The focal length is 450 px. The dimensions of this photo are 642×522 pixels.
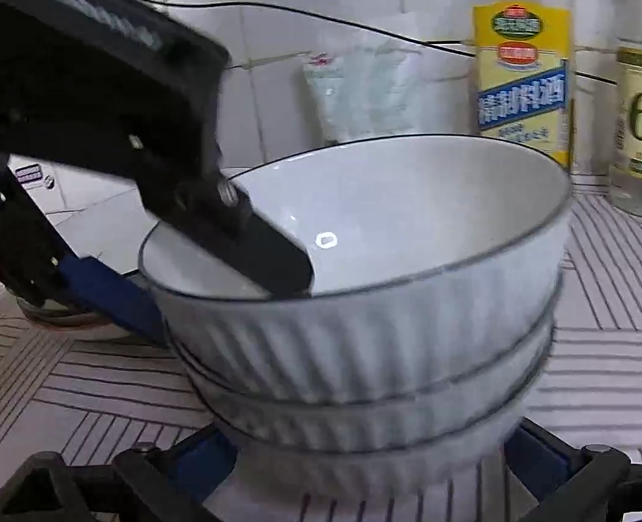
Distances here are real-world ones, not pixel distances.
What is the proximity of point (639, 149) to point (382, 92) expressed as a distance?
218mm

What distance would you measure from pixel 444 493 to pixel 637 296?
178 millimetres

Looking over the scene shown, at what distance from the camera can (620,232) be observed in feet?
0.960

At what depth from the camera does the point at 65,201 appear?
55.8cm

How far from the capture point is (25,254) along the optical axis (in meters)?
0.147

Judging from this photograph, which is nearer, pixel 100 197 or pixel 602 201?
pixel 602 201

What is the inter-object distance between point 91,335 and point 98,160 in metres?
0.163

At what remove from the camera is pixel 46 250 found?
5.96 inches

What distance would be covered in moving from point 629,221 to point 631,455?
0.792ft

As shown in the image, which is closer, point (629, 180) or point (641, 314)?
point (641, 314)

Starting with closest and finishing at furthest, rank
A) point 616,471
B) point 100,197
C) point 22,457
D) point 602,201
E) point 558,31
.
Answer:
point 616,471 < point 22,457 < point 558,31 < point 602,201 < point 100,197

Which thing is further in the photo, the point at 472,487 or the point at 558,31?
the point at 558,31

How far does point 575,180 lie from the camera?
388 millimetres

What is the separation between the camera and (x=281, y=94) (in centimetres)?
43.6

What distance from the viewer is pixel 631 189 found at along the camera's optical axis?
31.3 cm

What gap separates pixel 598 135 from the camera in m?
0.375

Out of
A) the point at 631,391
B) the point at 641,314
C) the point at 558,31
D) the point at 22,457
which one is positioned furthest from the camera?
the point at 558,31

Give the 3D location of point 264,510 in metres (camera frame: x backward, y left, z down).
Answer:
(-0.149, 0.023, 0.091)

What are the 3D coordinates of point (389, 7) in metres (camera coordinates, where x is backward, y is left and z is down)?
(-0.371, -0.056, -0.238)

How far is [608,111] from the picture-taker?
0.360 meters

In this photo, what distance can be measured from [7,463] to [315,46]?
1.344 feet

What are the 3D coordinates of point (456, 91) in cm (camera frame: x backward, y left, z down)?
(-39.4, -12.2, -16.3)

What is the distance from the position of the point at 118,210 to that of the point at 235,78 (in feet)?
0.589
